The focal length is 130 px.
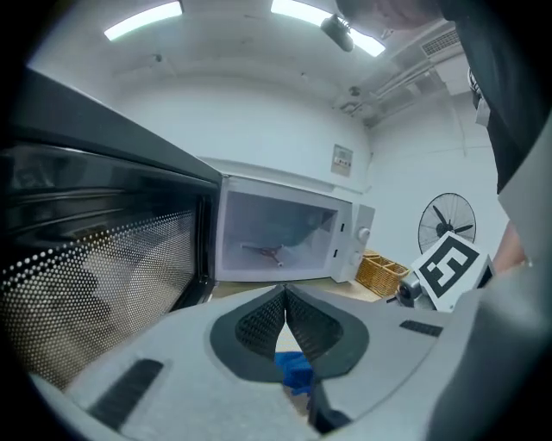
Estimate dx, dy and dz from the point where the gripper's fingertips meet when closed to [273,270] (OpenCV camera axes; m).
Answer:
(-0.021, 0.076, 0.213)

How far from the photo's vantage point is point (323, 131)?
1977mm

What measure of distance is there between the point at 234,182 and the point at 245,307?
0.742 feet

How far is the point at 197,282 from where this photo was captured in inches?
7.62

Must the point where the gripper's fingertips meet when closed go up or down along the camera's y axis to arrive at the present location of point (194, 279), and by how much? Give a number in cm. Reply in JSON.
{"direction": "down", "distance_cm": 4.7}

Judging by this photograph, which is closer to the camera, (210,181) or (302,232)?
(210,181)

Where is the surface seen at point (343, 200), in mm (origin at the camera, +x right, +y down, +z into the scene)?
(173, -55, 325)

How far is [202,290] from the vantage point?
19.1cm

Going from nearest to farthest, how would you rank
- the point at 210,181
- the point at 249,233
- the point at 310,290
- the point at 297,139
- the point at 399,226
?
the point at 310,290
the point at 210,181
the point at 249,233
the point at 399,226
the point at 297,139

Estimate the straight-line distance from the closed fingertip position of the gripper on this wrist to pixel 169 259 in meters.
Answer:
0.134

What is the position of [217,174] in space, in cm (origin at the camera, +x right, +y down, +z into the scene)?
(-9.9, -7.5, 19.4)

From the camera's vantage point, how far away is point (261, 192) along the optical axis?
26.2 cm

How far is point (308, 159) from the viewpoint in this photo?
2.043 m

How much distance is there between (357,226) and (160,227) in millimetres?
401

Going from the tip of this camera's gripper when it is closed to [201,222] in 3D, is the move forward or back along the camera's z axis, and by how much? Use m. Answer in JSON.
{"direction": "forward", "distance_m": 0.079}

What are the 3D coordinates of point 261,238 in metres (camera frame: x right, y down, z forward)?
(-0.068, 0.070, 0.515)

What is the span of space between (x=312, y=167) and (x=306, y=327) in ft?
7.547

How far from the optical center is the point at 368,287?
1.165 ft

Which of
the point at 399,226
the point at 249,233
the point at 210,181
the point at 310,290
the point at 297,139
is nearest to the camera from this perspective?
the point at 310,290

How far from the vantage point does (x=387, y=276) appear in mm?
307

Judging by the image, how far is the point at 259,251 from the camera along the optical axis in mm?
433

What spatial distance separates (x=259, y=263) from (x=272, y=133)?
2.131 m

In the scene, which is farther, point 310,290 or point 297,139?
point 297,139

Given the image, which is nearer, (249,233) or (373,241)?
(249,233)

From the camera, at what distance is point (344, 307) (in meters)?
0.065

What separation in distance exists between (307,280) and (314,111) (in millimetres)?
2668

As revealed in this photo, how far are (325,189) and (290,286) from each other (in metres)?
2.384
